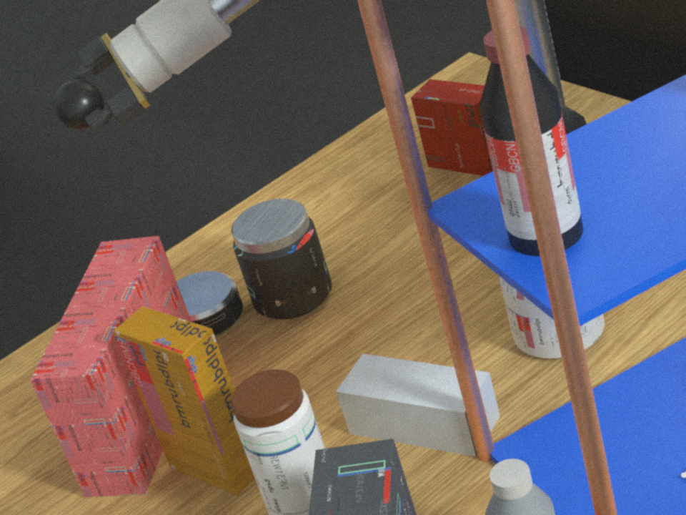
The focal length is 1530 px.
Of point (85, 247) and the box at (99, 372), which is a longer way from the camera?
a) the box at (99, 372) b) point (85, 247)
b) point (85, 247)

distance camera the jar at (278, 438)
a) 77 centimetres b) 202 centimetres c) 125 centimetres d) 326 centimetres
c) 125 centimetres

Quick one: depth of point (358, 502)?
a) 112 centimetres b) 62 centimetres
a) 112 centimetres

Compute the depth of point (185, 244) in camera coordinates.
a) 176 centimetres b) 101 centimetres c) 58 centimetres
a) 176 centimetres

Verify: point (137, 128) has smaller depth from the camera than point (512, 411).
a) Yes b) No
b) No

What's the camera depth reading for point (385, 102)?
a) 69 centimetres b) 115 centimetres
b) 115 centimetres

